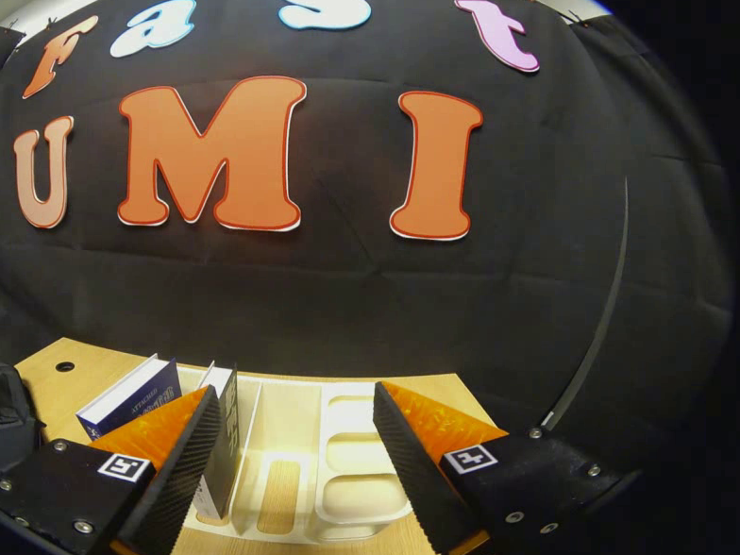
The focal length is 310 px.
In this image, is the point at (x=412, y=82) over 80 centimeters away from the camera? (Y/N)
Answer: N
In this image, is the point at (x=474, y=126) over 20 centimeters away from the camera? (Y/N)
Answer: Y
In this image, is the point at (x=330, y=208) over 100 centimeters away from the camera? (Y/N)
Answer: N
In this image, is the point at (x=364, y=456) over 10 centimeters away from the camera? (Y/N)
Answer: Y
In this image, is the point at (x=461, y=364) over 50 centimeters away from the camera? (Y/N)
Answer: Y
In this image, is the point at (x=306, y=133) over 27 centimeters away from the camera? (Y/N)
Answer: Y
